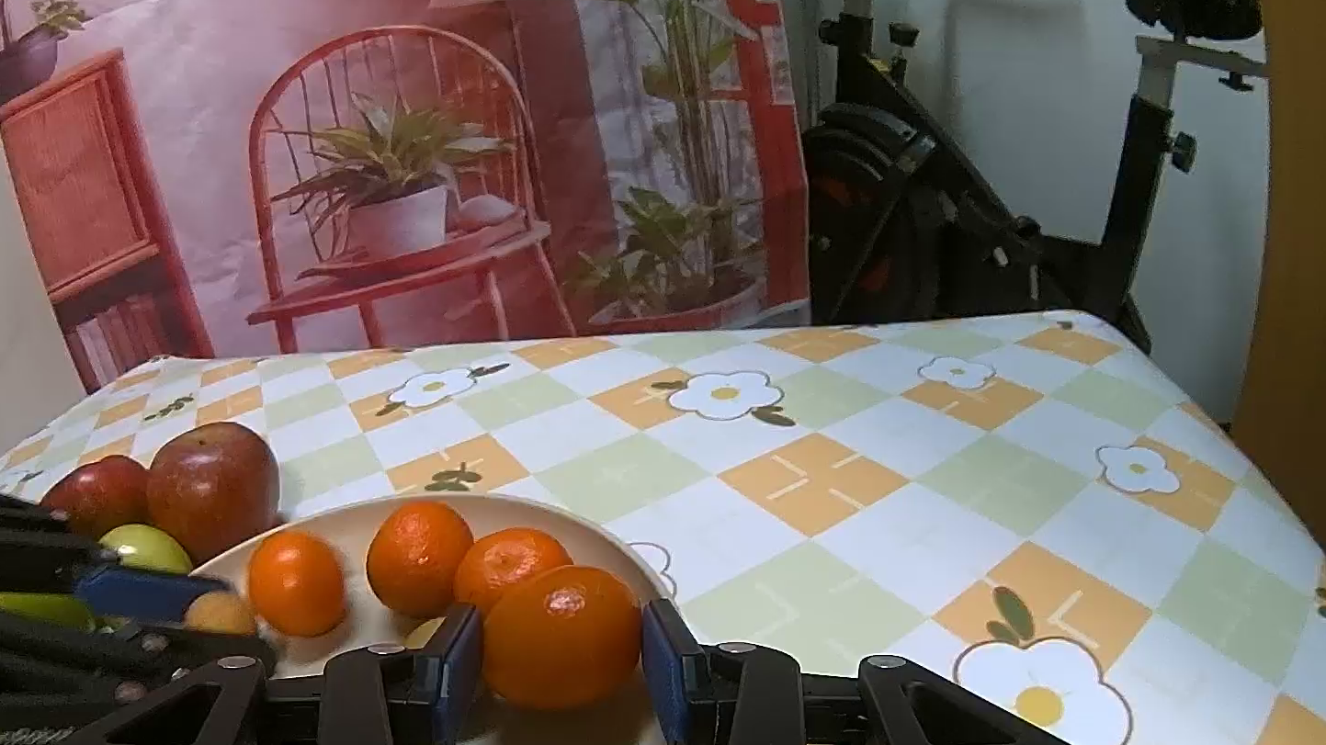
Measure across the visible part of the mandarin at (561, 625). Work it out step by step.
True span ≈ 3.0 cm
Edges: (561, 567), (561, 708)
Span in the image = 708 − 567 = 141 px
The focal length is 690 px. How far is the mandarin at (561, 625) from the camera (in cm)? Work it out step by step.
Depth = focal length × true span / span in the image = 690 × 3.0 / 141 = 14.7 cm
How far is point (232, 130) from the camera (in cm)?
76.9
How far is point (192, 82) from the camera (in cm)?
71.4
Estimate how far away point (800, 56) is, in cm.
109.4
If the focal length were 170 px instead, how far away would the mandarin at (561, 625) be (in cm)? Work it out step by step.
Depth = focal length × true span / span in the image = 170 × 3.0 / 141 = 3.6 cm
